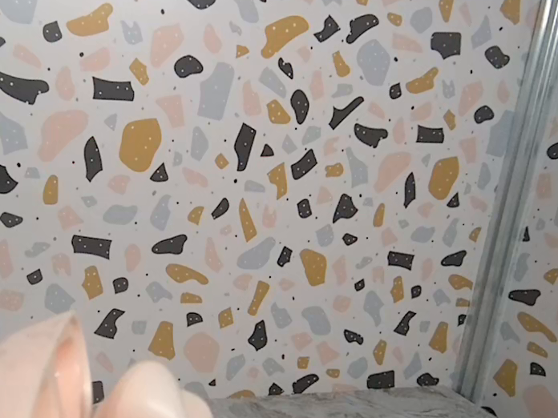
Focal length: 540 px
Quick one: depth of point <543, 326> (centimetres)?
95.8

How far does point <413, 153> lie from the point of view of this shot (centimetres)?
89.5

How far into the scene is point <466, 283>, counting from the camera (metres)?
1.003

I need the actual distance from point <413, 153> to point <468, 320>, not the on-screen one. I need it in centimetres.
31.1

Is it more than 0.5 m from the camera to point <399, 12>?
yes

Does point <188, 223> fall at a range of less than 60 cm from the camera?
no

